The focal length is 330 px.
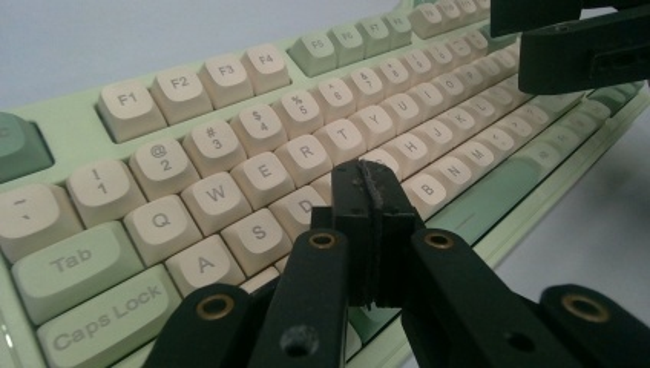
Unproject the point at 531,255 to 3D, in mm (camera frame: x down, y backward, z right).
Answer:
(36, -166, 104)

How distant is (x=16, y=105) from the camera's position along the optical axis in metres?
0.148

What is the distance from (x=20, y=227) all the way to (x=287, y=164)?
7.9 cm

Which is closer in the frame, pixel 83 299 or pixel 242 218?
pixel 83 299

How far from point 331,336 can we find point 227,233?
6.5 cm

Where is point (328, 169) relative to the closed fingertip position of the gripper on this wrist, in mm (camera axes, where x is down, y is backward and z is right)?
(-8, -21, -8)

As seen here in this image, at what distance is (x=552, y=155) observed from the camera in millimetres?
165

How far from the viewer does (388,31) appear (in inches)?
6.93

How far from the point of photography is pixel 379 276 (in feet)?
0.252

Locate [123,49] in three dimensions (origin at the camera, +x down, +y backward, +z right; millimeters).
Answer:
(-73, -180, -110)

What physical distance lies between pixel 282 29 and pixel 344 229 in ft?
0.609

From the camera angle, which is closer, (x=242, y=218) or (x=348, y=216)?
(x=348, y=216)

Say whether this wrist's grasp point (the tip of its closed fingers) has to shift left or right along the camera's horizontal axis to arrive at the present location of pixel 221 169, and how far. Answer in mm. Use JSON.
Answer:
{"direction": "left", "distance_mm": 47}

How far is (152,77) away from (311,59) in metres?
0.067

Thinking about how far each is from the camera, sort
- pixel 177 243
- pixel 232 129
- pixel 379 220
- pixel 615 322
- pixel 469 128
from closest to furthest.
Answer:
pixel 615 322 → pixel 379 220 → pixel 177 243 → pixel 232 129 → pixel 469 128

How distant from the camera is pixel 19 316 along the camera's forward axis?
0.280 feet

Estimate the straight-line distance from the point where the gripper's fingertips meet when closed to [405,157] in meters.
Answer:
0.039

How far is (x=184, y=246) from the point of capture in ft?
0.338

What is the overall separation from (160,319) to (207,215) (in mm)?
32

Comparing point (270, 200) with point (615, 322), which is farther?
point (270, 200)

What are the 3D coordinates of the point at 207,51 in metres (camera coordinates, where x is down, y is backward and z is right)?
(-0.078, -0.194, -0.069)

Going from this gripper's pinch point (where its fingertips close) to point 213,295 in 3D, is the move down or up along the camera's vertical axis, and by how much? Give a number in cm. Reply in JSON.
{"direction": "down", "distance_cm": 1.8}

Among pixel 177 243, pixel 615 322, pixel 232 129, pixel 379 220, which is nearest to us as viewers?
pixel 615 322

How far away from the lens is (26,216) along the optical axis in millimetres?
90

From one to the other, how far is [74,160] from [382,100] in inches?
4.90

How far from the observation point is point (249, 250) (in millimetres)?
103

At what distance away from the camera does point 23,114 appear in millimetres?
112
